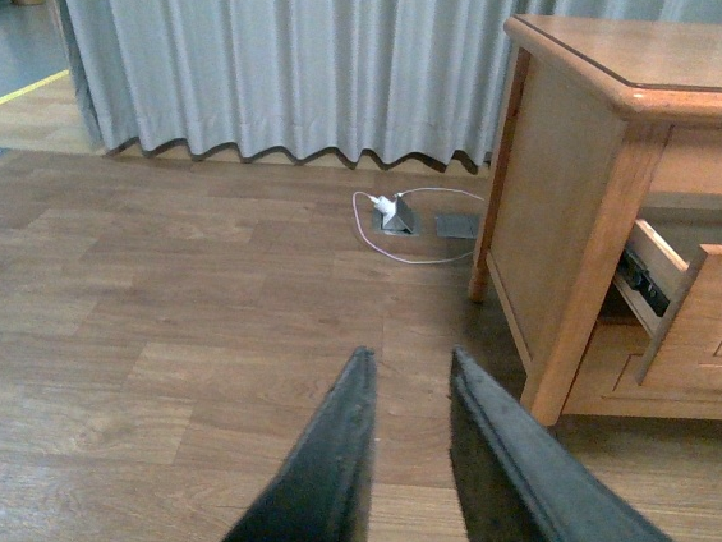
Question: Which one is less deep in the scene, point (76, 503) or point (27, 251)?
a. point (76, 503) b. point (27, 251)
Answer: a. point (76, 503)

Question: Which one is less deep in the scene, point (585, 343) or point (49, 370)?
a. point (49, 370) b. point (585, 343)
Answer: b. point (585, 343)

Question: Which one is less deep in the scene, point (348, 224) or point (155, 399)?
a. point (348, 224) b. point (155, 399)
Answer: b. point (155, 399)

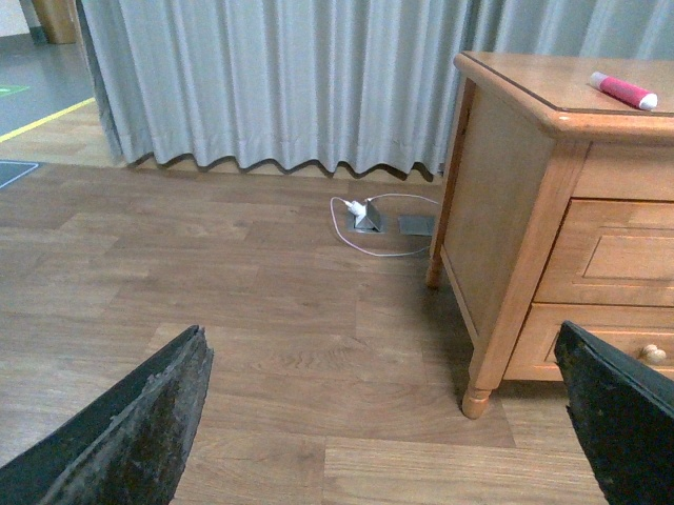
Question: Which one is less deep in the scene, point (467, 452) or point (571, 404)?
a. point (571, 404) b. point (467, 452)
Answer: a. point (571, 404)

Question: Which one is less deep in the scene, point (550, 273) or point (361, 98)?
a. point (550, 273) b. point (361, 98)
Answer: a. point (550, 273)

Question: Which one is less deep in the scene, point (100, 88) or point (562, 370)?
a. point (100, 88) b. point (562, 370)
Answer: b. point (562, 370)

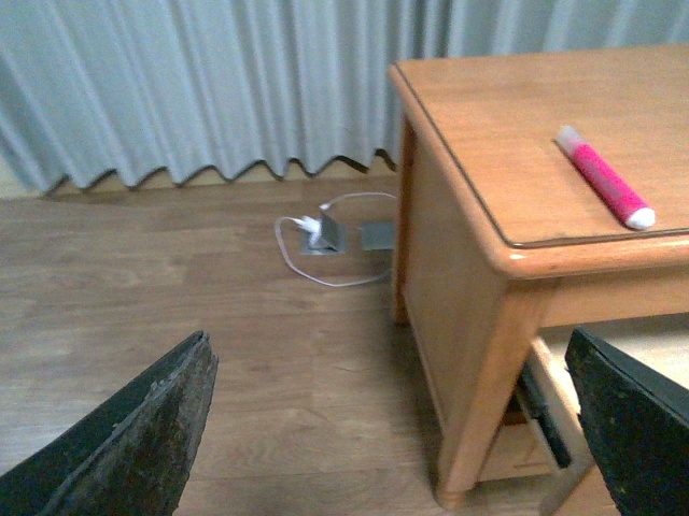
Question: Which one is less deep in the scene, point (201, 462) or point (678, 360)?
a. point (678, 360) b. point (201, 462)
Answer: a. point (678, 360)

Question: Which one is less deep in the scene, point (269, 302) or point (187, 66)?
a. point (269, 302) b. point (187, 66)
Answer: a. point (269, 302)

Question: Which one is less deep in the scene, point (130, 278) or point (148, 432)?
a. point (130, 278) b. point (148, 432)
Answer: b. point (148, 432)

